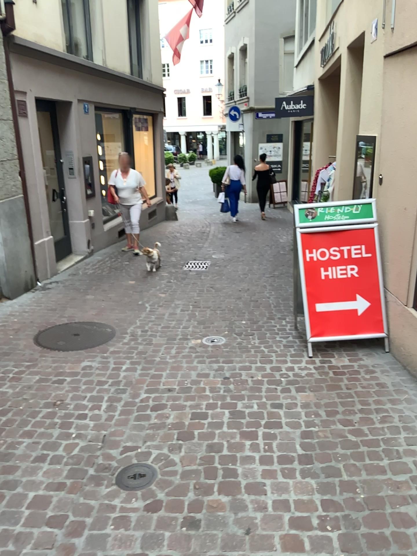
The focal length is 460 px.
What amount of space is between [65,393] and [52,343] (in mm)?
961

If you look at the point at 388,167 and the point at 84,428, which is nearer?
the point at 84,428

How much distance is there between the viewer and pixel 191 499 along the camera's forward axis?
214 cm

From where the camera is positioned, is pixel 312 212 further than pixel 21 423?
Yes

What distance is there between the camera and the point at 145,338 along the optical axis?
415 cm

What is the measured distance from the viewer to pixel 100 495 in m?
2.20

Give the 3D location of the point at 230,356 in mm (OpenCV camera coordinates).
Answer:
(181, 674, 3713)

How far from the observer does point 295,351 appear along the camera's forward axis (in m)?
3.76

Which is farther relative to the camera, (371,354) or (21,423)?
(371,354)

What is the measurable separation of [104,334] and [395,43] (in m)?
3.29

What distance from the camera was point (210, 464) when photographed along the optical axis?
7.79ft

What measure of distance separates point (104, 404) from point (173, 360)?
30.7 inches

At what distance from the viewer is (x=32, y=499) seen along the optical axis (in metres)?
2.19

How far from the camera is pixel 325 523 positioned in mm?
1957

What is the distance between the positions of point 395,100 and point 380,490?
2681mm

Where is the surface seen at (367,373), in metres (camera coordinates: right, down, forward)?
(1.12, 0.71, 3.26)

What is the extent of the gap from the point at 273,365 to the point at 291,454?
113 centimetres

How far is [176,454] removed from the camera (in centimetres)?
248

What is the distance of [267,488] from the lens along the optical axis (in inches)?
85.8

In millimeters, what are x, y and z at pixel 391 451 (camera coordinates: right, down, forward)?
(925, 907, 2342)

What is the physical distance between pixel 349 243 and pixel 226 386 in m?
1.51
